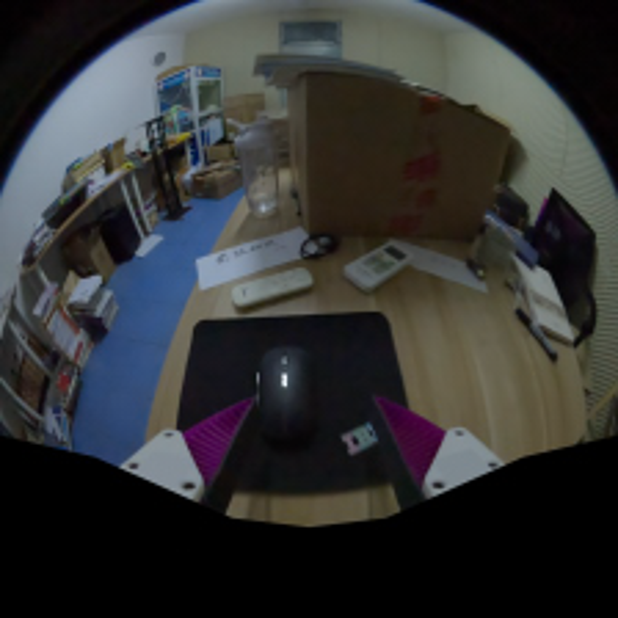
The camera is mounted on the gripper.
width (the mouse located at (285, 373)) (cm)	5.3
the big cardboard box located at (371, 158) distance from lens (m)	0.317
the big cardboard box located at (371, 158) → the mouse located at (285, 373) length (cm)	33.4
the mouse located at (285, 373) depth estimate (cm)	22.5
